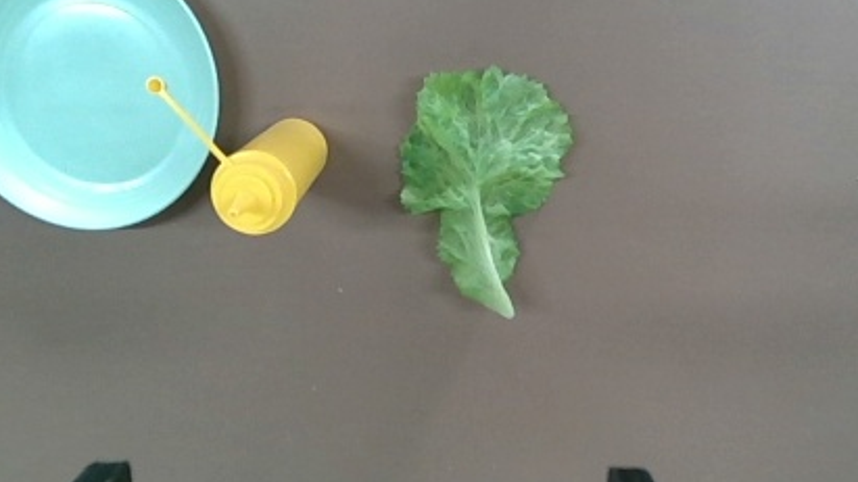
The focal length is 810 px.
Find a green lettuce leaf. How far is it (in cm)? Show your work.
Location: (483, 149)
Edges: (445, 261), (512, 73)
Size in pixels = sqrt((512 - 445)^2 + (261 - 73)^2) = 200 px
Actual size ≈ 14.0 cm
Distance from the camera = focal length * actual size / size in pixels = 810 * 14.0 / 200 = 56.7 cm
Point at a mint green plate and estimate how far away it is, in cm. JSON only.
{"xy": [57, 38], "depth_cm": 56.7}
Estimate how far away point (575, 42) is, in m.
0.554
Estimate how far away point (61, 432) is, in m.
0.644
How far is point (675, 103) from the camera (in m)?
0.559
